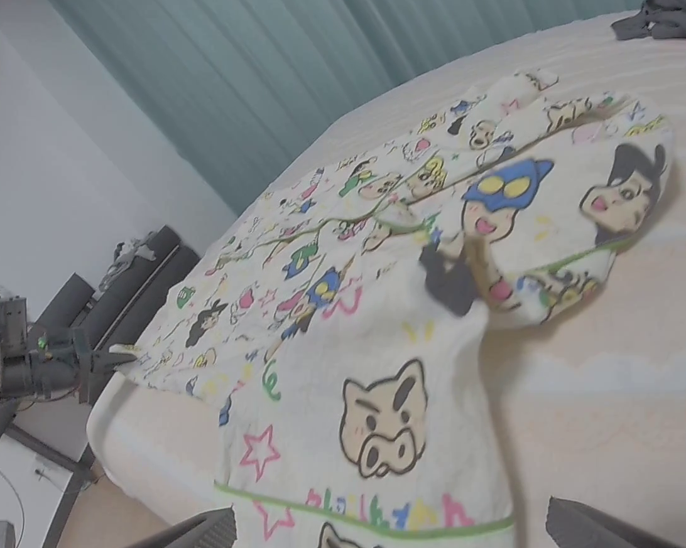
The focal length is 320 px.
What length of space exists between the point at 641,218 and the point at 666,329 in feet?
0.206

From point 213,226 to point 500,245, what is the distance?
8.384ft

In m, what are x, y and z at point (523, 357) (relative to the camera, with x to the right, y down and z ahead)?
(0.068, 0.029, 0.108)

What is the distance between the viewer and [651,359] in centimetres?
7.7

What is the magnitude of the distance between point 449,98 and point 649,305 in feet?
1.898

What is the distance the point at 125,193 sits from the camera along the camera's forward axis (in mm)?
2065

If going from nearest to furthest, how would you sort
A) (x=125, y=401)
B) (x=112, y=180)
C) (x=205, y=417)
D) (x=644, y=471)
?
(x=644, y=471)
(x=205, y=417)
(x=125, y=401)
(x=112, y=180)

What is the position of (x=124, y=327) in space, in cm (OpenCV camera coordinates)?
(-131.8, 26.0, 176.1)

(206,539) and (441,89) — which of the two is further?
(441,89)

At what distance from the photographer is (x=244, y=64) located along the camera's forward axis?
5.653 feet

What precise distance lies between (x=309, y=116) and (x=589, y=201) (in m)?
1.937

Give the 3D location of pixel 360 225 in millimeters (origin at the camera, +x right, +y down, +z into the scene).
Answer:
(15, -43, 292)

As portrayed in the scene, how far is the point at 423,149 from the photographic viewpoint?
35.2 cm

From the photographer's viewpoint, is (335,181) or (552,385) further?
(335,181)

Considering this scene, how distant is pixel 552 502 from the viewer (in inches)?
2.44

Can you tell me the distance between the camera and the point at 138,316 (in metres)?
1.840

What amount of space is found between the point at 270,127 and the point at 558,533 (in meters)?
2.207

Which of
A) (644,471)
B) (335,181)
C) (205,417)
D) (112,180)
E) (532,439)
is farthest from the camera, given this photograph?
(112,180)

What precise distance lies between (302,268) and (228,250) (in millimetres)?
319

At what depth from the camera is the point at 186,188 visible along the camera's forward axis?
2324 mm

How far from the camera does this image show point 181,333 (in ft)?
1.219

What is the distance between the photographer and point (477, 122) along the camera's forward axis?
0.946ft

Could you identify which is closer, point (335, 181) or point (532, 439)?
point (532, 439)
